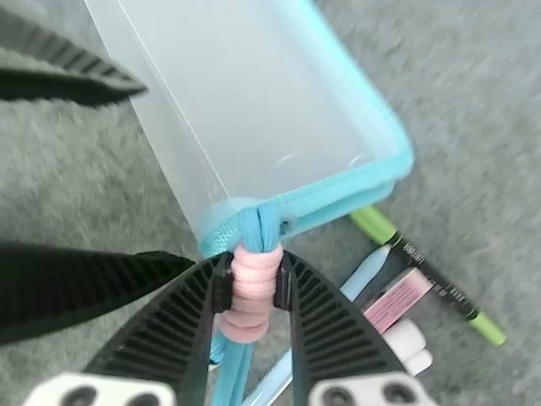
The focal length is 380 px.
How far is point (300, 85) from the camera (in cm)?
23.4
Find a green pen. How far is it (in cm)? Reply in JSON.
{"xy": [368, 217], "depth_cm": 24.6}
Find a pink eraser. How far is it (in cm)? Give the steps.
Position in the image: (390, 308)
Edges: (388, 290), (407, 310)
Span in pixels = sqrt((407 - 388)^2 + (310 - 290)^2) = 28 px
Physical span ≈ 1.7 cm
Distance from the camera = focal length * physical span / span in pixels = 380 * 1.7 / 28 = 23.1 cm
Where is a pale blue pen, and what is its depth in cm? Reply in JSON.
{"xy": [275, 382], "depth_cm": 24.0}
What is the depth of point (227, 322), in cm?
12.7
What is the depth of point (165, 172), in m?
0.253
